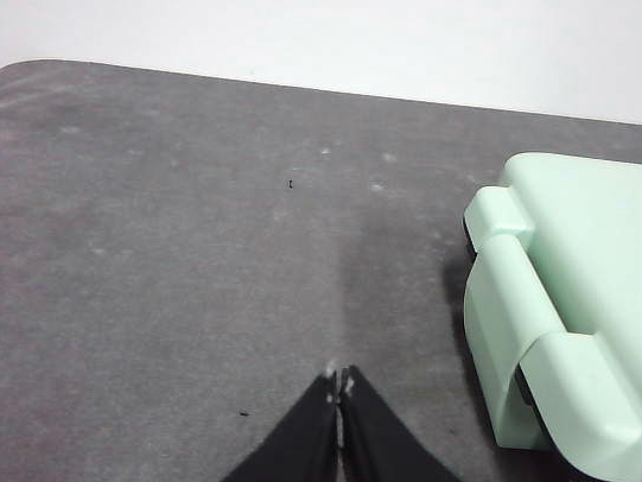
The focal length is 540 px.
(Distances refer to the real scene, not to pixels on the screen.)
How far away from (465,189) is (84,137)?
1.128 ft

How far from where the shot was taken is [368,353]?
295 millimetres

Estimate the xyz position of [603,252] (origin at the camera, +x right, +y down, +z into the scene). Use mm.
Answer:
(127, 5, 239)

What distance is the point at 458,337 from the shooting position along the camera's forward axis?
0.312 metres

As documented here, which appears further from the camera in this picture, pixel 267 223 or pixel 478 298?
pixel 267 223

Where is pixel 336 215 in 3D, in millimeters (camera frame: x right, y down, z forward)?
(12, -20, 421)

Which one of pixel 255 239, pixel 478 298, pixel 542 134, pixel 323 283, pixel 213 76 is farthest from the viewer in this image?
pixel 213 76

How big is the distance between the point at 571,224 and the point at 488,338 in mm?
69

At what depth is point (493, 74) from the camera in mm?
677

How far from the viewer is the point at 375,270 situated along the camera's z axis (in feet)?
1.191

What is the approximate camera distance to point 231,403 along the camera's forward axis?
10.14 inches

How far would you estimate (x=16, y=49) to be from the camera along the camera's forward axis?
664 millimetres

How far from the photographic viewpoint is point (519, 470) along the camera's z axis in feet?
0.785

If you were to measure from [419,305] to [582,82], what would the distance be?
0.501 m

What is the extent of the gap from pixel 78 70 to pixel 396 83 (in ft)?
1.253

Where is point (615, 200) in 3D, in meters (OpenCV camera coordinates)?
(0.158, -0.022, 0.286)

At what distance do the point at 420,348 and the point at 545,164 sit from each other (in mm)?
133

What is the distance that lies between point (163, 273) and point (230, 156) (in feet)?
0.604

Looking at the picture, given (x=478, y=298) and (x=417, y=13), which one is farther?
(x=417, y=13)

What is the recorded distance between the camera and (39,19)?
64.6 centimetres

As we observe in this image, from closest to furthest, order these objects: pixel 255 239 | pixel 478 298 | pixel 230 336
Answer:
1. pixel 478 298
2. pixel 230 336
3. pixel 255 239

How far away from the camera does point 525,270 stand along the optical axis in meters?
0.247

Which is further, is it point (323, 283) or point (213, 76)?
point (213, 76)
